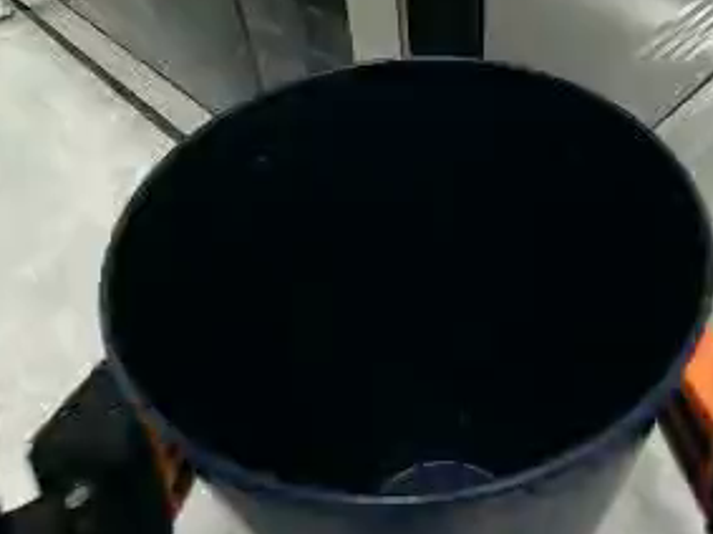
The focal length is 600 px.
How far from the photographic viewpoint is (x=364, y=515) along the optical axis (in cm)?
6.7

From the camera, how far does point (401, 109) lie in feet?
0.409

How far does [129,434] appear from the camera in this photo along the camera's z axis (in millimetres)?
105

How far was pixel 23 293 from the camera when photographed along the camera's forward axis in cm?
32.5

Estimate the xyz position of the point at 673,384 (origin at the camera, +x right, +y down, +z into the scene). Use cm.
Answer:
(3.9, 1.4, 7.1)

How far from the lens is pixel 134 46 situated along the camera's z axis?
0.327 m

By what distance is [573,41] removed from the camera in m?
0.196

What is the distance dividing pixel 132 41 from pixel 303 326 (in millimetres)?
244

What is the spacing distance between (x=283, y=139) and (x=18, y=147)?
351 mm

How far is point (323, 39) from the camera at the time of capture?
0.568 ft

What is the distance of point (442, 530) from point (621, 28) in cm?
21.2

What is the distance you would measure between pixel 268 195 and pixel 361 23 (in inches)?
2.30

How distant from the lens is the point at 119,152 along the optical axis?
39.2 cm

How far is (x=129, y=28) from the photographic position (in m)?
0.317

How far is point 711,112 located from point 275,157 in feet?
1.024

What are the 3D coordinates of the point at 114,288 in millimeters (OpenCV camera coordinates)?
(-34, 3, 94)

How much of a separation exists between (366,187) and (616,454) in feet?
0.270

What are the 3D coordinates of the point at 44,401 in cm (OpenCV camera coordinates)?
(-12.9, 5.5, 28.2)
